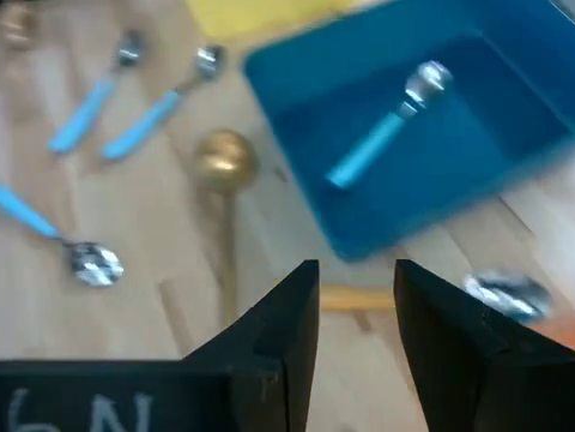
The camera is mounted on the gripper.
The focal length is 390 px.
* **jaw tips to the light-blue-handled spoon located at (92, 259) forward along the approach axis (centimetres):** 17.8
* **pre-approach fingertip alignment for the blue-handled spoon located at (76, 127) (centimetres; positive means right and up):** -25.1, 0.0
* **the light-blue-handled spoon located at (92, 259) L/R of the gripper:** left
* **the blue-handled spoon located at (76, 127) depth along approach from the jaw tips (centimetres):** 27.5
